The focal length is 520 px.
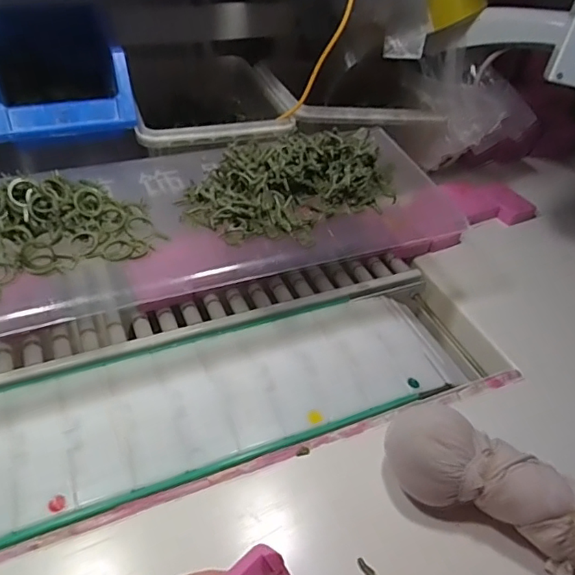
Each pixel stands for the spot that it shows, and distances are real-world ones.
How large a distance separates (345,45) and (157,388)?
45.0cm

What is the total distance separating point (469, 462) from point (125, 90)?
1.358ft

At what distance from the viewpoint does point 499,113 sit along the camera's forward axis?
23.01 inches

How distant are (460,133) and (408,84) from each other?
106mm

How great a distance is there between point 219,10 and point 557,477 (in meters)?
0.571

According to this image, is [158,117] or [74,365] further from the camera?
[158,117]

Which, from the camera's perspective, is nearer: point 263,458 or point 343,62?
point 263,458

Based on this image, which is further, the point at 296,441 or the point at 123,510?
the point at 296,441

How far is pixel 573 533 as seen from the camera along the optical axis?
32.9 cm

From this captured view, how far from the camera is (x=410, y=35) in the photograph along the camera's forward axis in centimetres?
56.1

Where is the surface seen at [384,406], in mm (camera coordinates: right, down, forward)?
(79, 97, 426)

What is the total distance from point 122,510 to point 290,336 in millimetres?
193

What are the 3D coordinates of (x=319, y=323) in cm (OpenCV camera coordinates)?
(2.9, 3.3, 47.9)

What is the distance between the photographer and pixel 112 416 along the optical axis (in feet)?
1.281

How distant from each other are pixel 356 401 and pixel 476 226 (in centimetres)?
31.6

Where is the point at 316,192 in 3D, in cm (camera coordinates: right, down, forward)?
(2.5, -8.3, 45.2)

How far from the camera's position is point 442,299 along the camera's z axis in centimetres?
54.2

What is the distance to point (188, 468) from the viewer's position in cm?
37.0

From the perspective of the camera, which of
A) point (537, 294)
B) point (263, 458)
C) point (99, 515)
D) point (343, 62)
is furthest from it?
point (537, 294)

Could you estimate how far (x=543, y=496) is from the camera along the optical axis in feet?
1.099

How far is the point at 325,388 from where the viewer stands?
0.430 meters

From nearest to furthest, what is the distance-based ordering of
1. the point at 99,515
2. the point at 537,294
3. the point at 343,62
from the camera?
the point at 99,515, the point at 343,62, the point at 537,294

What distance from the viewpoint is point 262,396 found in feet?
1.366
